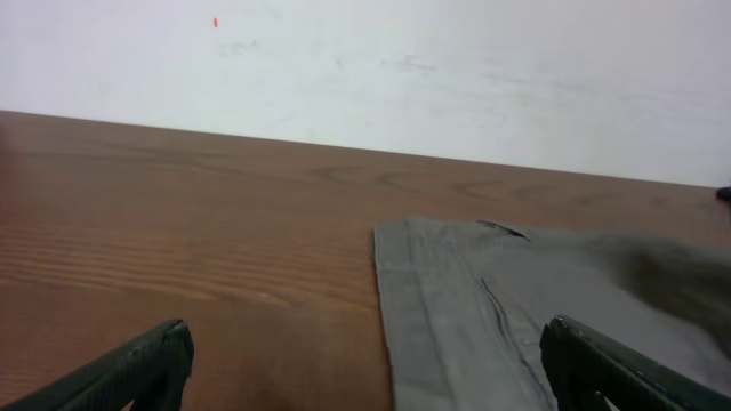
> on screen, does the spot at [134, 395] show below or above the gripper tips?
below
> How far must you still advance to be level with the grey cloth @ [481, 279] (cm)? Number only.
22.9
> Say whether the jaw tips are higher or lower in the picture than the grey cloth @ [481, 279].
lower
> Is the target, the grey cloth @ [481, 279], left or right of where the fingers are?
right
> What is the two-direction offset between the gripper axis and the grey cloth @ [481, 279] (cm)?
right by 11.3; down by 15.5
